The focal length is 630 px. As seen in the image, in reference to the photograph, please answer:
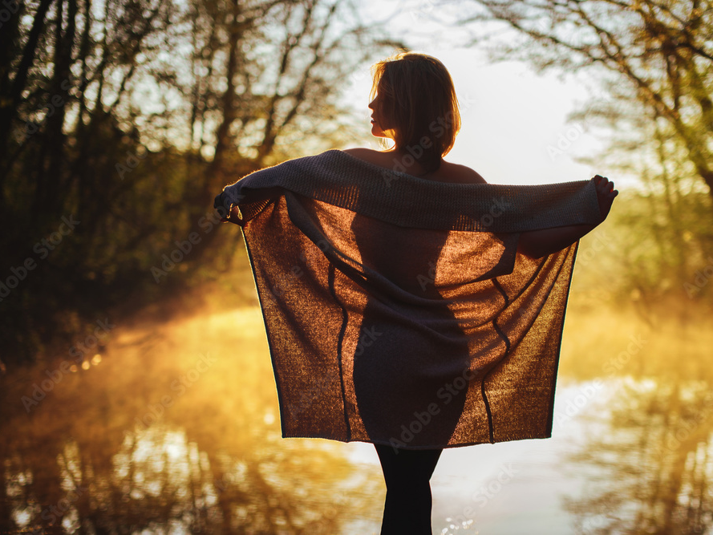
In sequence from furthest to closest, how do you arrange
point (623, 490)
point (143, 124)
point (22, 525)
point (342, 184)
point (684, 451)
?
point (143, 124)
point (684, 451)
point (623, 490)
point (22, 525)
point (342, 184)

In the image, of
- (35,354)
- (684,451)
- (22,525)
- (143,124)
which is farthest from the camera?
(143,124)

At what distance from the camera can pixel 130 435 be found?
5120 millimetres

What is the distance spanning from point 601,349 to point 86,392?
8968 mm

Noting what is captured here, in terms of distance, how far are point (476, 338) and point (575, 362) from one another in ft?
27.3

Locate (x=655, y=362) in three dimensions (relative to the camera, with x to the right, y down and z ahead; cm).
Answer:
(486, 154, 1009)

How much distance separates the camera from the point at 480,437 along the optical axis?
231 centimetres

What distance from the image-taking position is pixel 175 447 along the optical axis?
4.80 meters

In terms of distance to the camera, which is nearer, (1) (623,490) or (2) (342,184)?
(2) (342,184)

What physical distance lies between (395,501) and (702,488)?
9.61 ft

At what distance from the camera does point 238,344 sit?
11.4 m

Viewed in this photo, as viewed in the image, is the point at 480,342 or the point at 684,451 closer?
the point at 480,342

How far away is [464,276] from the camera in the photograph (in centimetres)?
226

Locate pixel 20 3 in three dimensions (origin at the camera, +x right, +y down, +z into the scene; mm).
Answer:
(-2619, -2058, 4969)

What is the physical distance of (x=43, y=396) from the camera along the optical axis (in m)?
6.33

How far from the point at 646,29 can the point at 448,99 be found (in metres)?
2.65

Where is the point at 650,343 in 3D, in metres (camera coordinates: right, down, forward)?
(6.03, 1.56, 12.71)

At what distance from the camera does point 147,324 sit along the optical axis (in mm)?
10123

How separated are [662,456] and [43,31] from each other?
6309 mm

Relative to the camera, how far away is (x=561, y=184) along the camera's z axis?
7.56 feet

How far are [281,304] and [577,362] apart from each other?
8464 mm

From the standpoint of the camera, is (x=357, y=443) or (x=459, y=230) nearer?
(x=459, y=230)

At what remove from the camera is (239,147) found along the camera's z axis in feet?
34.4
